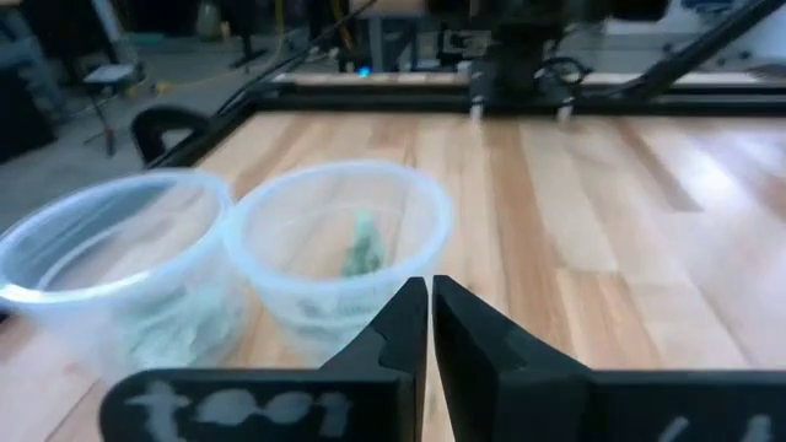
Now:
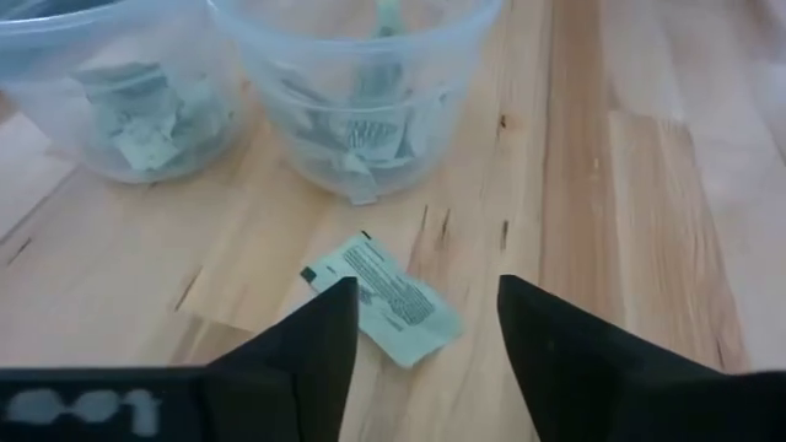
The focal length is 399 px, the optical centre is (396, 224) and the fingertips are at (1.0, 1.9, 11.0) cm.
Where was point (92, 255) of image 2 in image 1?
out of view
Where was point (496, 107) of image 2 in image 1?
[463, 275]
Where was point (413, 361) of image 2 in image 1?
out of view
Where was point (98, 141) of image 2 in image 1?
[121, 358]
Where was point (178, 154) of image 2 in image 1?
[192, 357]
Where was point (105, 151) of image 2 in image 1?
[125, 364]
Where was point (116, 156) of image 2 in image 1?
[133, 366]
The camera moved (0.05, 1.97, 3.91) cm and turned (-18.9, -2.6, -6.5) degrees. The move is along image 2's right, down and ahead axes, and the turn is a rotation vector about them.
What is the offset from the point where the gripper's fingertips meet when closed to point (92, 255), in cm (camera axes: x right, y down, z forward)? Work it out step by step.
In image 1: out of view, so can't triangulate
Depth ~ 16.9 cm
Right of the camera = (x - centre x) * depth / focal length = (92 - 396) * 16.9 / 399 = -12.9 cm
Down from the camera = (y - centre y) * depth / focal length = (255 - 224) * 16.9 / 399 = 1.3 cm
From the fingertips = (right, down, depth) - fingertips = (-12.9, 1.3, 16.9) - (1.0, 1.9, 11.0) = (-13.9, -0.6, 5.9) cm
Would the fingertips close on that exact spot? no
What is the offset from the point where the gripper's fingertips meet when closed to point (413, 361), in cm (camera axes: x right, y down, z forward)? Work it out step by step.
In image 1: out of view, so can't triangulate
Depth ~ 14.3 cm
Right of the camera = (x - centre x) * depth / focal length = (413 - 396) * 14.3 / 399 = 0.6 cm
Down from the camera = (y - centre y) * depth / focal length = (361 - 224) * 14.3 / 399 = 4.9 cm
From the fingertips = (right, down, depth) - fingertips = (0.6, 4.9, 14.3) - (1.0, 1.9, 11.0) = (-0.4, 3.0, 3.3) cm
Would the fingertips close on that exact spot? no
